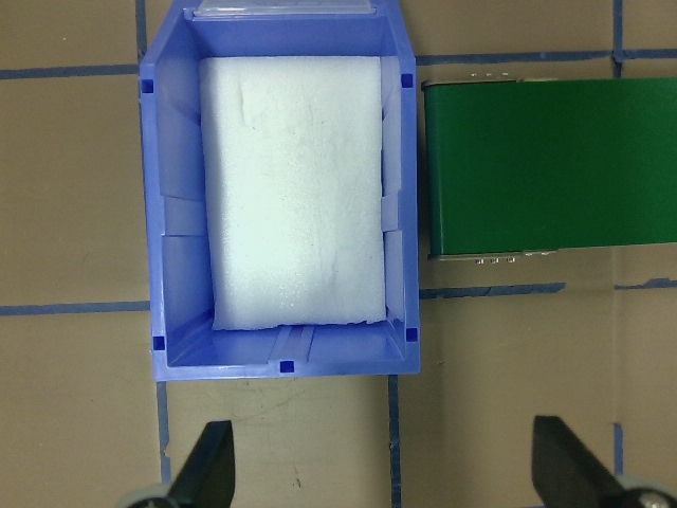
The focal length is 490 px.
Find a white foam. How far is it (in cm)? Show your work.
Location: (292, 122)
Opposite edges: (290, 57), (295, 323)
Apparent size = √((295 - 290)² + (323 - 57)²) = 266 px
Real size ≈ 25.4 cm
Depth = focal length · real size / apparent size = 490 · 25.4 / 266 = 46.8 cm
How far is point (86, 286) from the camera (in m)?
0.50
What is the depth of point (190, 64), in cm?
44.2
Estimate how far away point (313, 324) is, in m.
0.48
